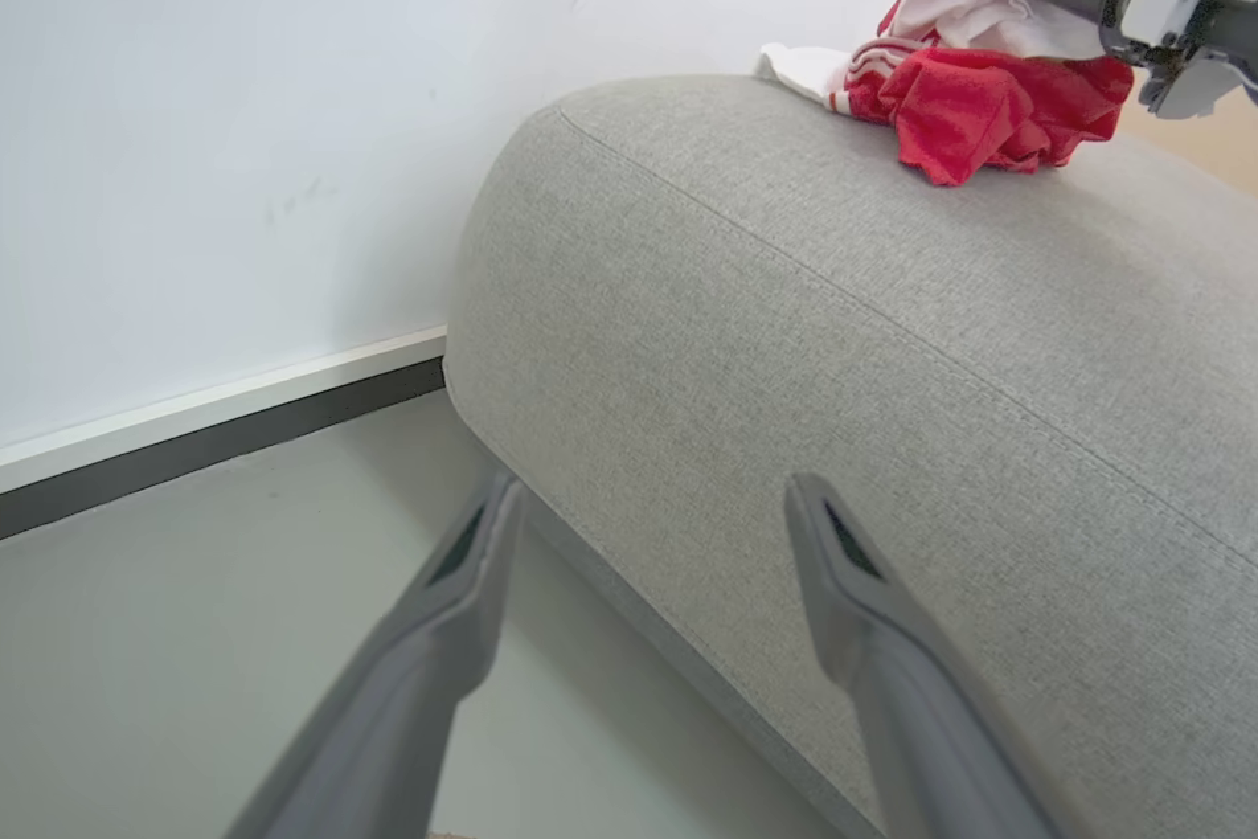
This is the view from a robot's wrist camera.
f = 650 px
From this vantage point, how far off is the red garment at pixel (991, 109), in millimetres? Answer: 332 mm.
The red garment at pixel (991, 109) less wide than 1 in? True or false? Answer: False.
